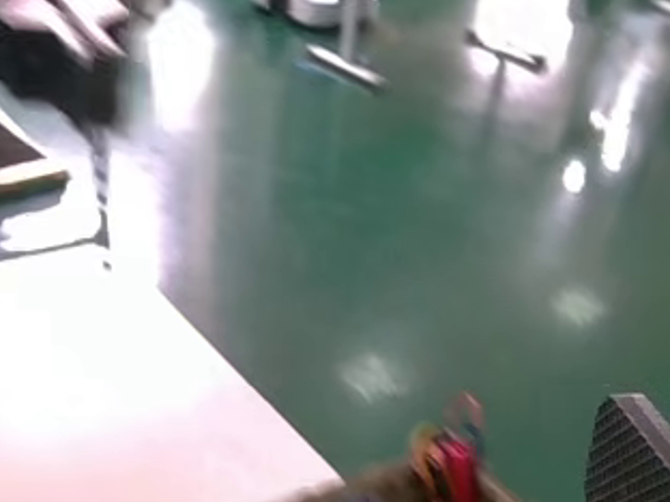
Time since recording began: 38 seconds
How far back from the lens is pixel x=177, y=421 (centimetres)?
84.2
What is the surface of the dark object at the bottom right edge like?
Ridged, with a grid-like texture
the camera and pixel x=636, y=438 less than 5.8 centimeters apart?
No
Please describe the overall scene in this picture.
The blurry photo looks down at a shiny green floor with bright light reflecting off it. A white tabletop fills the lower left, and the bases of some furniture or equipment can be seen near the top. At the bottom are a small blurred cluster of red and yellowish things and a dark, ridged object near the right edge.
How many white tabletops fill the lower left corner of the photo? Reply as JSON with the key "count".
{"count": 1}
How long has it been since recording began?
It has been 38 seconds since recording began.
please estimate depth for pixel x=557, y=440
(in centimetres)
168.4
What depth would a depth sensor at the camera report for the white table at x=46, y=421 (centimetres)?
83.1
